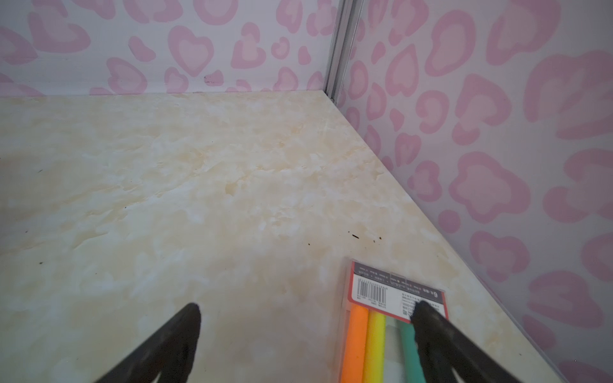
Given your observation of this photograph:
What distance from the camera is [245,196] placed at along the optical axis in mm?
267

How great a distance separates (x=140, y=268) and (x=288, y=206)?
6.14 inches

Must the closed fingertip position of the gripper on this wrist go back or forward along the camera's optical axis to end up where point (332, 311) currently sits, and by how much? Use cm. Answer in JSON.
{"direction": "forward", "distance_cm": 10.3}

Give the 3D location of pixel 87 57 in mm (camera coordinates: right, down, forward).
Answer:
(-352, -203, 347)

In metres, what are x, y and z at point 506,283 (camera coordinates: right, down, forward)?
(0.259, 0.110, 0.275)

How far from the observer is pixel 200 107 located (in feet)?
1.236

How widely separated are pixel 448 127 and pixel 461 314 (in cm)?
23.0

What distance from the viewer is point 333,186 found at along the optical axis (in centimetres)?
30.1

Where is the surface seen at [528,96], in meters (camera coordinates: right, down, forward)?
(0.240, -0.096, 0.230)

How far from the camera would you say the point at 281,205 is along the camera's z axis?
10.49 inches

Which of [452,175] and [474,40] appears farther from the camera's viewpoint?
[452,175]

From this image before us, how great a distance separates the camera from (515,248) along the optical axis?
0.261 metres

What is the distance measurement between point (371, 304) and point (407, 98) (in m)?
0.320

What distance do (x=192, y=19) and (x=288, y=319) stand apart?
45.1 centimetres

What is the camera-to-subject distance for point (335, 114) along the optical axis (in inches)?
17.19

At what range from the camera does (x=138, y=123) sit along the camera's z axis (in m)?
0.323

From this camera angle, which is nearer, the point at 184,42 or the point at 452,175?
the point at 452,175

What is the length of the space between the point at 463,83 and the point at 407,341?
0.983 ft

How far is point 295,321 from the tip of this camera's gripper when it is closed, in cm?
10.9

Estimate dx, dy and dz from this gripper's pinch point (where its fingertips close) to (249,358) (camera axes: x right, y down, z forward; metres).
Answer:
(-0.042, 0.071, 0.072)

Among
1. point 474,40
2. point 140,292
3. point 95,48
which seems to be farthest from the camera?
point 95,48

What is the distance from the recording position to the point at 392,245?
0.830ft

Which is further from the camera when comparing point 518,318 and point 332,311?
point 518,318

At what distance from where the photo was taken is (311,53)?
0.470m

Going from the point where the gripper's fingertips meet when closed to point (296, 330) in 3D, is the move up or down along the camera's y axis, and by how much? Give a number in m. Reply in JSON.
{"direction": "down", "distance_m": 0.061}

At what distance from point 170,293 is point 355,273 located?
0.547 ft

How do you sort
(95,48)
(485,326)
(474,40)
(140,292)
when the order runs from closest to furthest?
(140,292) → (485,326) → (474,40) → (95,48)
